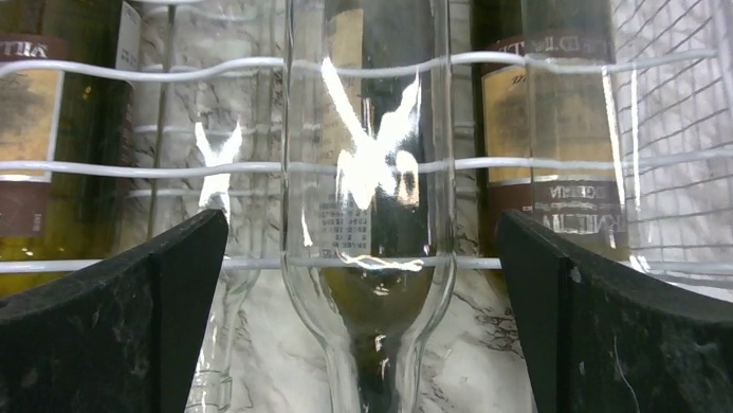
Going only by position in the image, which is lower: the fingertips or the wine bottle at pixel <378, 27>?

the fingertips

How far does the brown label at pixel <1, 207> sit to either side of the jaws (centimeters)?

left 17.2 centimeters

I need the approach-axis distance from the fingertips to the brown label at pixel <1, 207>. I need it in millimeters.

40 millimeters

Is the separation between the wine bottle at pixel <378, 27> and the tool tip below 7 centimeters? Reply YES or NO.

NO

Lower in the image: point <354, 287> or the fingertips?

point <354, 287>

